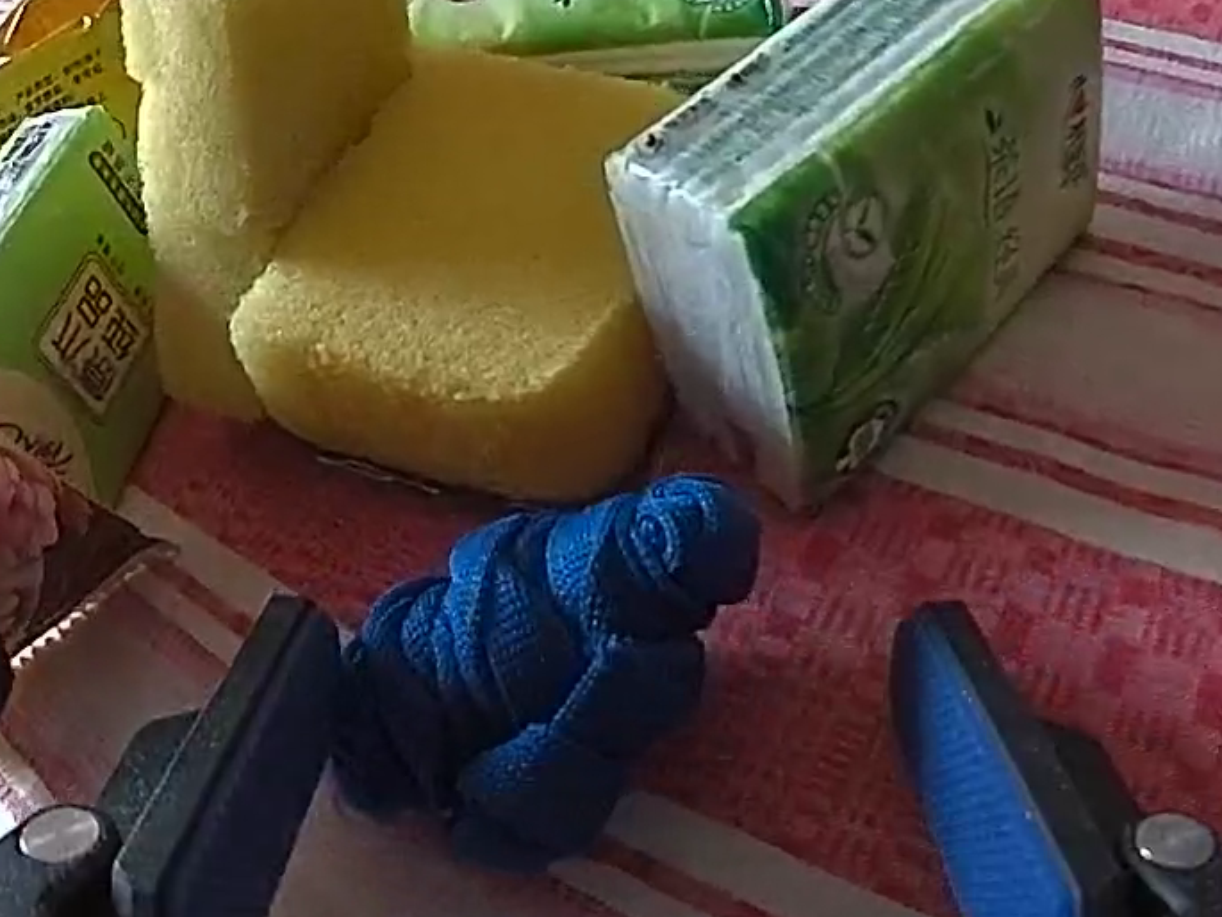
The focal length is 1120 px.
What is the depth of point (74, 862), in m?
0.070
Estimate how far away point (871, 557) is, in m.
0.140
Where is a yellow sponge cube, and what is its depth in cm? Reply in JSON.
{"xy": [443, 318], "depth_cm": 14.7}
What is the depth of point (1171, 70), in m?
0.176
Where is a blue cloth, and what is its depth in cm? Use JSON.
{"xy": [503, 687], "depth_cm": 11.5}
